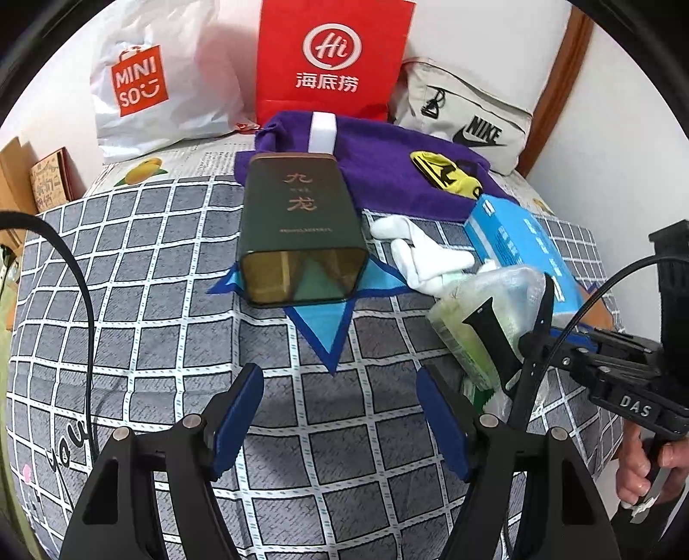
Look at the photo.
line length the white cloth at x=422, y=253 to the checked bedspread at x=151, y=280: 8.8 inches
the checked bedspread at x=151, y=280 or the point at x=185, y=390 farther away: The checked bedspread at x=151, y=280
nearer to lens (the strap at x=491, y=336 / the white cloth at x=422, y=253): The strap
extra camera distance the dark green tin at x=301, y=215 compared to the point at x=234, y=439: 3.3 inches
distance between the point at x=378, y=188 and the dark green tin at x=301, y=215: 4.8 inches
lens-to-point at x=378, y=188 distance: 9.7 inches
